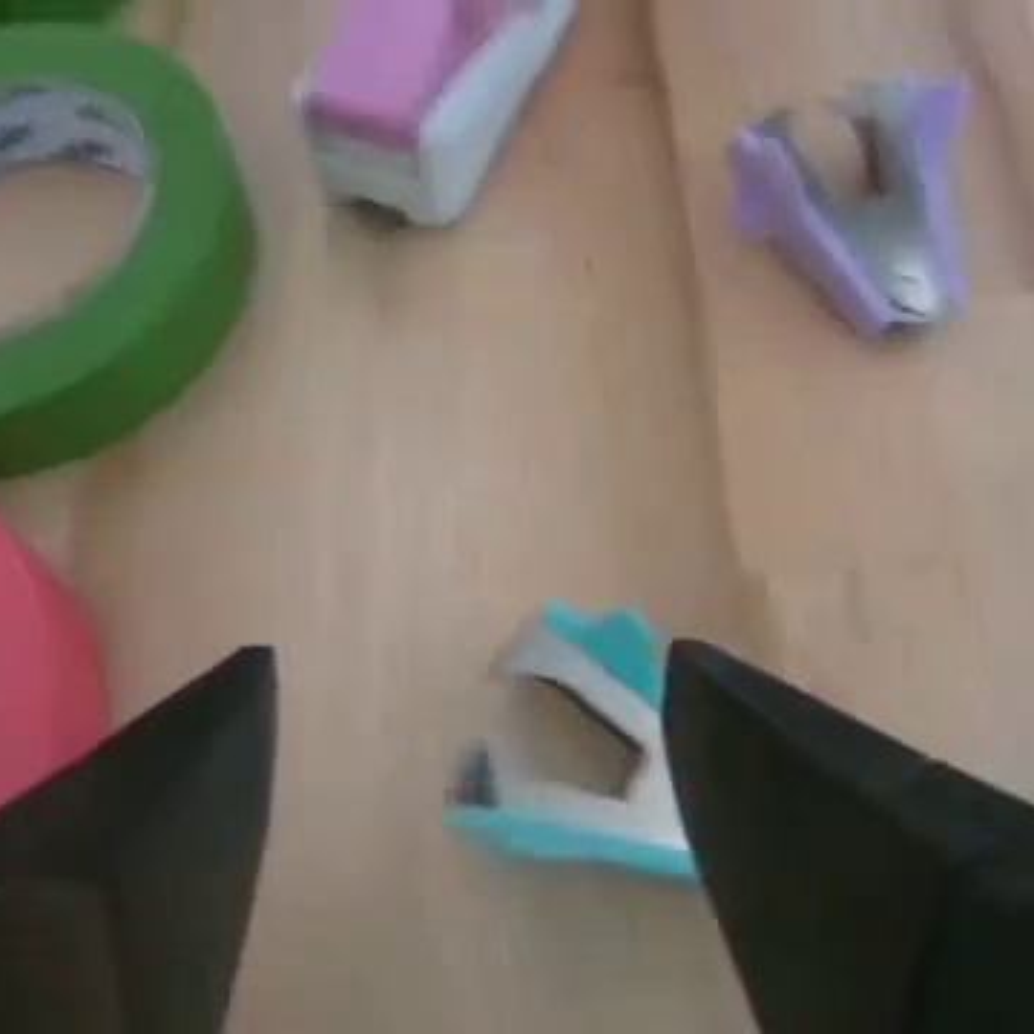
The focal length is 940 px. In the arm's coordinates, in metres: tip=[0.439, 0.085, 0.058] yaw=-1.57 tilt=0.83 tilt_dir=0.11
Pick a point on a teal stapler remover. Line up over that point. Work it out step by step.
Teal stapler remover: at (607, 825)
Spot straight below the gripper: (486, 775)
Error right in the picture ≈ 0.019 m
Error up in the picture ≈ -0.008 m
Picture right, in the arm's axes = (cos(yaw), sin(yaw)) = (cos(-1.57), sin(-1.57)) = (0.001, -1.000)
Picture up, in the arm's axes = (-sin(yaw), cos(yaw)) = (1.000, 0.001)
Move = error right × picture right + error up × picture up = 0.019 × (0.001, -1.000) + (-0.008) × (1.000, 0.001) = (-0.008, -0.019) m
New position = tip + move = (0.439, 0.085) + (-0.008, -0.019) = (0.431, 0.066) m
Length of the move = √((-0.008)² + (-0.019)²) = 0.021 m
Lined up already (within 0.02 m)? 0.021 ≥ 0.02, so no
